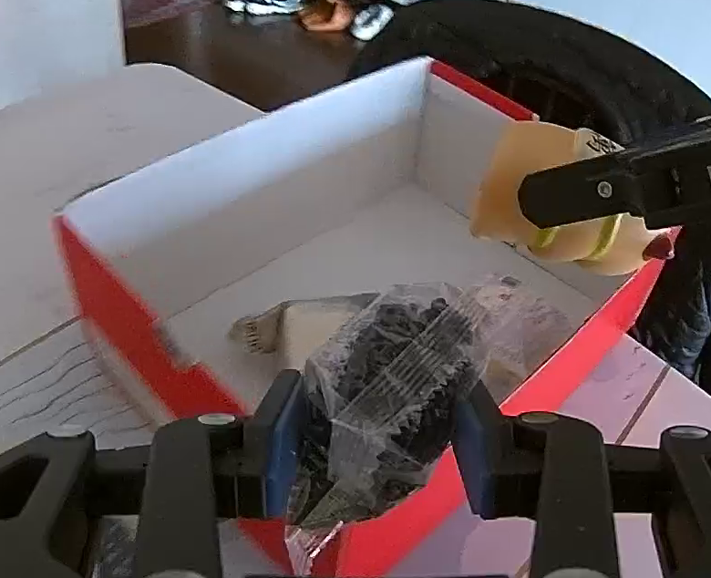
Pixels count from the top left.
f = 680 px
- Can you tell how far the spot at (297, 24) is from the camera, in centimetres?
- 250.1 cm
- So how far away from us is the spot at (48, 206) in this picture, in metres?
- 0.471 m
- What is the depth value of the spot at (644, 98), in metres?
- 0.636 m
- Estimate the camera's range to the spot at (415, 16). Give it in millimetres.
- 763 mm
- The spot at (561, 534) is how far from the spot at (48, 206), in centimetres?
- 48.0 cm
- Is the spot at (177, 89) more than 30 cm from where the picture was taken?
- yes
